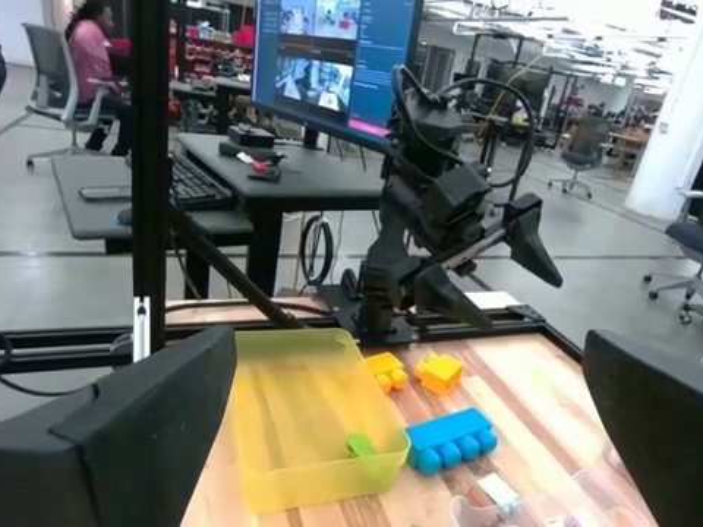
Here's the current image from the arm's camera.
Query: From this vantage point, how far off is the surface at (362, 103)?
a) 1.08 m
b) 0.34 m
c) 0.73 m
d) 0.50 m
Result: a
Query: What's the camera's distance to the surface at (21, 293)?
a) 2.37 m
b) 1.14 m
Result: a
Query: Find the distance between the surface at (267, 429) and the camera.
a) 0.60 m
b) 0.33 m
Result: a
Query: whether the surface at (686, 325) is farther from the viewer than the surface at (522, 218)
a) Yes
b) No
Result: a
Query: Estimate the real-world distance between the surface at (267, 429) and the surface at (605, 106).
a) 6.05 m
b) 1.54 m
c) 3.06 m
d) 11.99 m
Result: a
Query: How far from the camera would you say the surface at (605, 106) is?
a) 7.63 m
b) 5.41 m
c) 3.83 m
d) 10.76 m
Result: b
